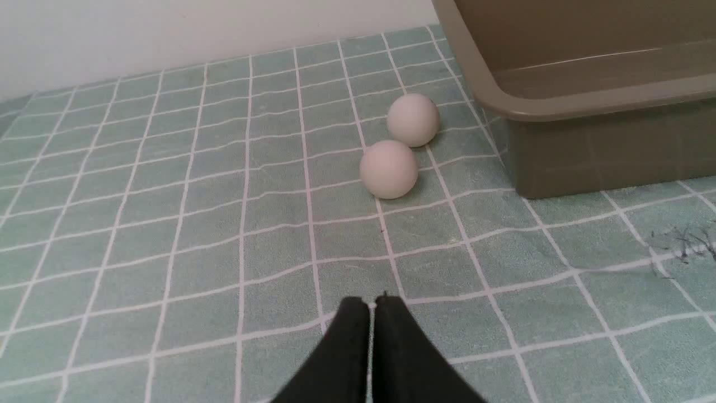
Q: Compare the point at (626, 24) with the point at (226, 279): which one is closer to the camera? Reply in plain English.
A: From the camera's viewpoint, the closer of the point at (626, 24) and the point at (226, 279) is the point at (226, 279).
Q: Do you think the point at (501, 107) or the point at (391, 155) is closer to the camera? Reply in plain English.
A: Looking at the point at (501, 107) and the point at (391, 155), the camera sits closer to the point at (501, 107).
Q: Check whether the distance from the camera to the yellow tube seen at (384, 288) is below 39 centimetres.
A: I don't see the yellow tube anywhere in the frame.
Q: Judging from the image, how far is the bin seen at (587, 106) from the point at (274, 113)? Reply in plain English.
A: In the real scene, the bin seen at (587, 106) and the point at (274, 113) are separated by 28.2 centimetres, point to point.
